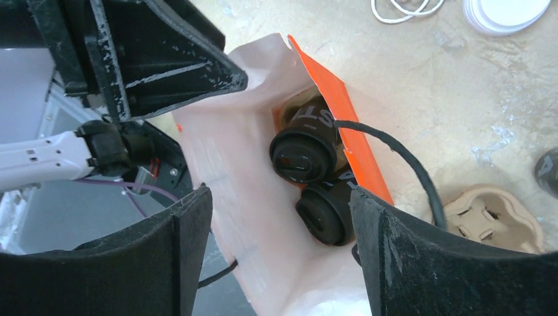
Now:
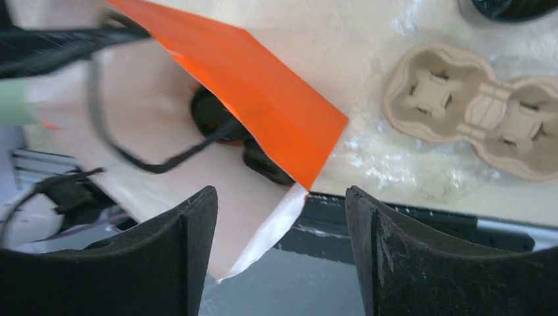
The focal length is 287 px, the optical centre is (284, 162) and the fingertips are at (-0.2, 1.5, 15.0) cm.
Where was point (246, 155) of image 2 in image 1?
[299, 201]
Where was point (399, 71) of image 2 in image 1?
[465, 197]
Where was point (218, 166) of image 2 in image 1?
[273, 197]
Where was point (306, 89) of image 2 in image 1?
[372, 161]
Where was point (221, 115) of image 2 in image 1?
[298, 160]
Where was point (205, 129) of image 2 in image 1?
[277, 162]
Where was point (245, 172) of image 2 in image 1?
[293, 217]
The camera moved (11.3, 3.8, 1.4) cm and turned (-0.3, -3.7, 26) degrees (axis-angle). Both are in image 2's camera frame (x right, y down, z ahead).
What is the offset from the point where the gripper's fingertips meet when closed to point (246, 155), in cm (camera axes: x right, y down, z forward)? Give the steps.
Match in image 1: (299, 201)
Lens distortion: small
Without the rotation = (299, 201) rotated by (0.3, 3.7, -26) degrees = (332, 185)
Disparity in x = 332 - 246 = 86 px
Pixels from centre = 332 - 284 = 48 px
Depth = (focal length * move right - pixels from centre * move ahead) / disparity = (287 * 11.3 - 48 * 1.4) / 86 = (3243.1 - 67.2) / 86 = 3175.9 / 86 = 36.9 cm
Right of the camera = (x - centre x) * depth / focal length = (246 - 284) * 36.9 / 287 = -4.9 cm
Down from the camera = (y - centre y) * depth / focal length = (155 - 162) * 36.9 / 287 = -0.9 cm
Offset = (right, down, depth) - fingertips = (-4.9, -0.9, 36.9) - (-0.2, 1.5, 15.0) = (-4.7, -2.4, 21.9) cm
Between the fingers? no
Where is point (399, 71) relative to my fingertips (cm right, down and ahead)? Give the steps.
Match in image 1: (465, 197)
Lens distortion: small
Without the rotation = (465, 197) rotated by (0.3, 3.7, -26) degrees = (488, 106)
Disparity in x = 488 - 399 = 89 px
Pixels from centre = 488 - 284 = 204 px
Depth = (focal length * move right - pixels from centre * move ahead) / disparity = (287 * 11.3 - 204 * 1.4) / 89 = (3243.1 - 285.6) / 89 = 2957.5 / 89 = 33.2 cm
Right of the camera: about 13.4 cm
Down from the camera: about -10.6 cm
Offset = (right, down, depth) - fingertips = (13.4, -10.6, 33.2) - (-0.2, 1.5, 15.0) = (13.6, -12.1, 18.2) cm
Between the fingers? no
